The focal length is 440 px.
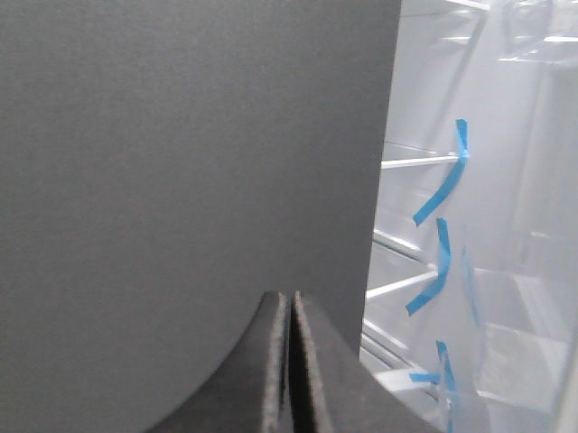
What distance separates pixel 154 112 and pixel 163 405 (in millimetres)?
245

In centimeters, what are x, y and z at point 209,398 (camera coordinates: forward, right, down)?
(6.6, -1.2, 3.0)

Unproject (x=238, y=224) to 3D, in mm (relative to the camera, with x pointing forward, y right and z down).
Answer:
(375, -43, 22)

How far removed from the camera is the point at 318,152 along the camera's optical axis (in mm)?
401

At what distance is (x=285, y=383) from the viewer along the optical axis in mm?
118

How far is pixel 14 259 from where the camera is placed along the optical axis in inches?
11.39

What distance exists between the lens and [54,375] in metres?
0.321

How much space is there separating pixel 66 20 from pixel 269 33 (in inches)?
5.72

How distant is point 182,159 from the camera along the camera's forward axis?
0.337 m

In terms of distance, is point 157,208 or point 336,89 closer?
point 157,208

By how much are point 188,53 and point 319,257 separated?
217 millimetres

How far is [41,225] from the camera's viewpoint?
293 mm

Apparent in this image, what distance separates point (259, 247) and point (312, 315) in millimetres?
295

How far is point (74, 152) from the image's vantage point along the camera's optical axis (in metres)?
0.294

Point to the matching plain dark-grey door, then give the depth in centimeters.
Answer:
(181, 134), 33.3 centimeters

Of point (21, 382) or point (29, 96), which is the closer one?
point (29, 96)

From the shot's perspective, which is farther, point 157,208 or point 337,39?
point 337,39

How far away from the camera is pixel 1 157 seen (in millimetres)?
274
